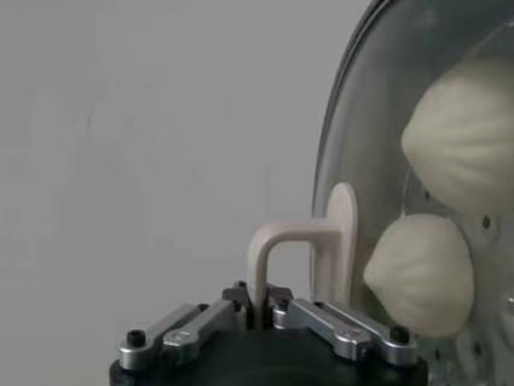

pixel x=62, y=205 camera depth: 0.471 m.
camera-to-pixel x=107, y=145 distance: 0.474 m.
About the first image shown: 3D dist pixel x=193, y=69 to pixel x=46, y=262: 0.296 m.
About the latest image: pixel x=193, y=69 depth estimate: 0.481 m.
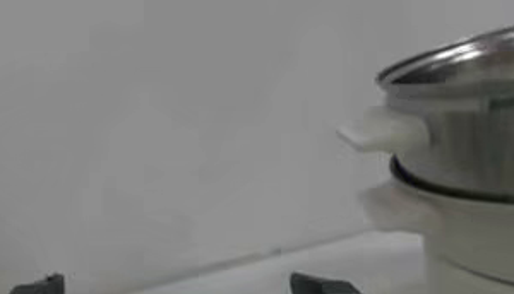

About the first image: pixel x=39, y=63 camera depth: 0.464 m.
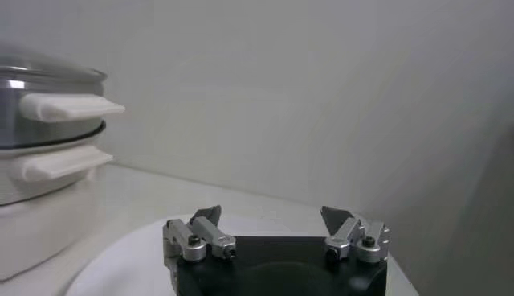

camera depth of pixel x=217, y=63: 0.563 m.
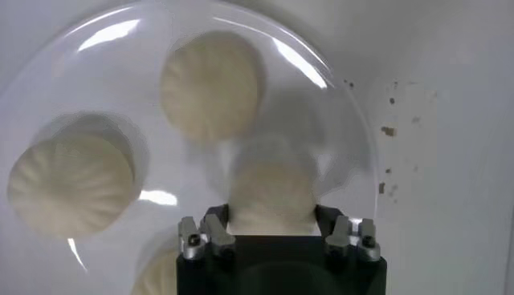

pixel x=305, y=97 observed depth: 0.234 m.
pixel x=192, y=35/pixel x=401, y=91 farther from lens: Pixel x=401, y=91.
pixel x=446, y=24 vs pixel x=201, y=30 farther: Pixel x=446, y=24.
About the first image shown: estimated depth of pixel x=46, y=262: 0.470 m.
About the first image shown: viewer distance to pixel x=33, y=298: 0.470 m.
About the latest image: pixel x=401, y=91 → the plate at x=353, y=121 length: 0.067 m.
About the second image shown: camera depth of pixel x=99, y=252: 0.708 m.
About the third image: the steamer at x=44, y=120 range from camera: 0.240 m.
